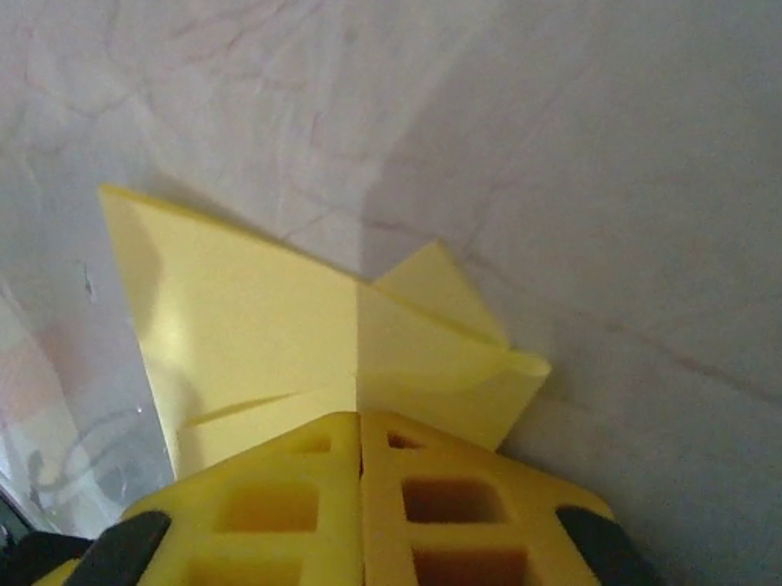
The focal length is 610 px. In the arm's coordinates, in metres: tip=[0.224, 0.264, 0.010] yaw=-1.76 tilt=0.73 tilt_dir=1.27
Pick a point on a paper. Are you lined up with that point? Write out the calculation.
Paper: pixel (258, 308)
Spot straight below the gripper: (369, 438)
Gap right in the picture ≈ -0.022 m
Gap up in the picture ≈ 0.016 m
Picture right, in the arm's axes = (cos(yaw), sin(yaw)) = (cos(-1.76), sin(-1.76)) = (-0.188, -0.982)
Picture up, in the arm's axes = (-sin(yaw), cos(yaw)) = (0.982, -0.188)
Move = gap right × picture right + gap up × picture up = -0.022 × (-0.188, -0.982) + 0.016 × (0.982, -0.188) = (0.020, 0.019) m
New position = tip + move = (0.224, 0.264) + (0.020, 0.019) = (0.244, 0.283) m
Distance to move = √(0.020² + 0.019²) = 0.028 m
Lined up (within 0.02 m)? 0.028 ≥ 0.02, so no
